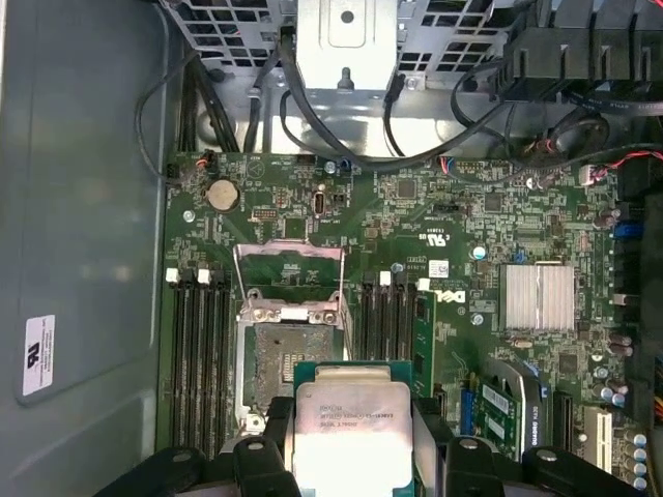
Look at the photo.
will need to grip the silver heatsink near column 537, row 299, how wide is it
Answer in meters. 0.045m
